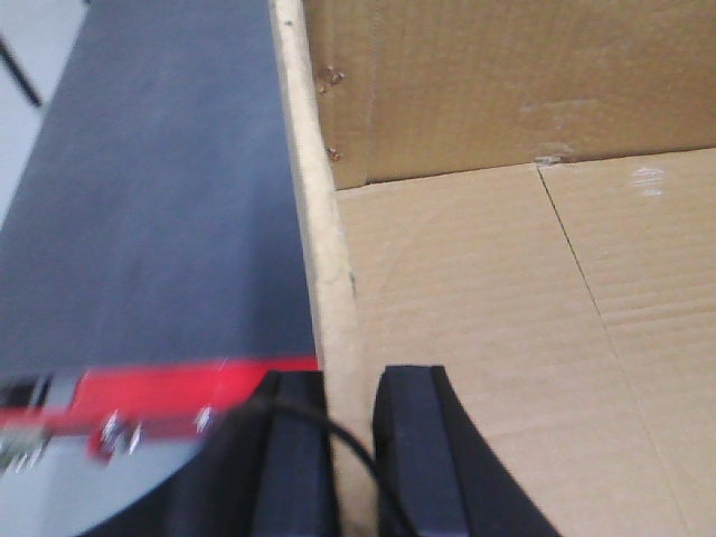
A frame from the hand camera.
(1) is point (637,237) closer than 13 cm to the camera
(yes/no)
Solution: no
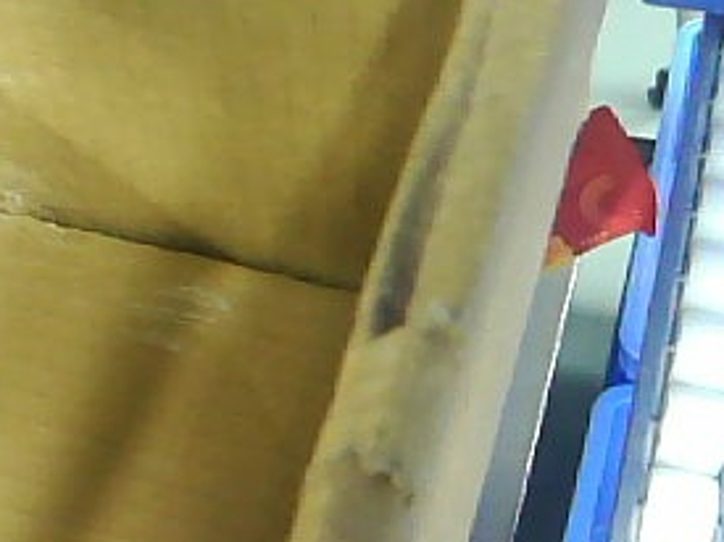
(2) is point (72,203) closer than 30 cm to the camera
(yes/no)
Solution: no
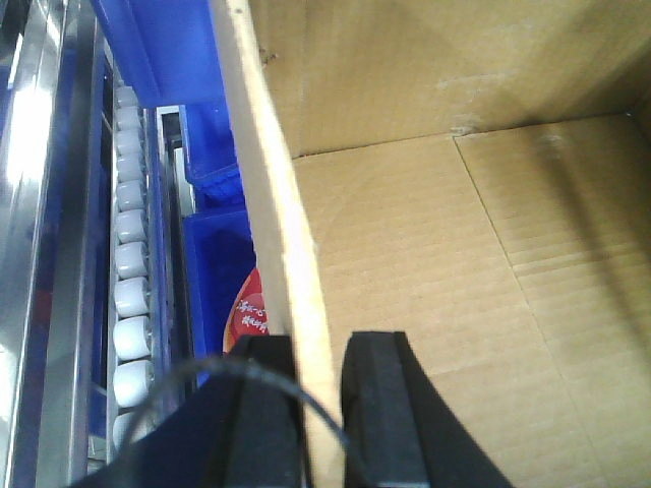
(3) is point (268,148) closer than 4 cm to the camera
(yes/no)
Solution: no
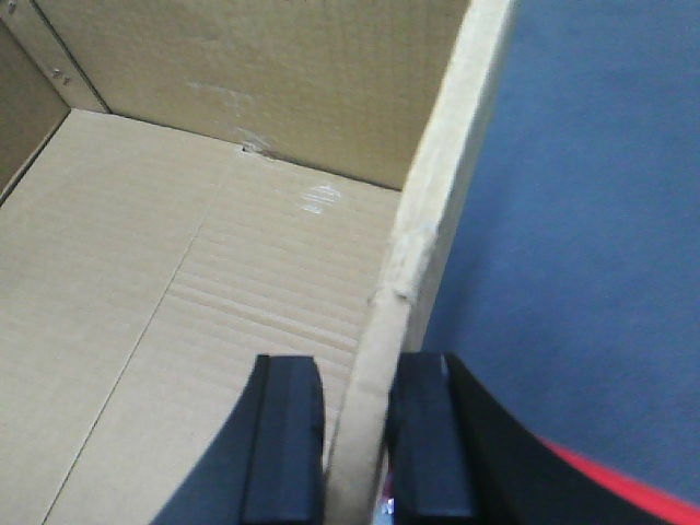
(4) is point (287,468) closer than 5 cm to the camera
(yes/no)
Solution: no
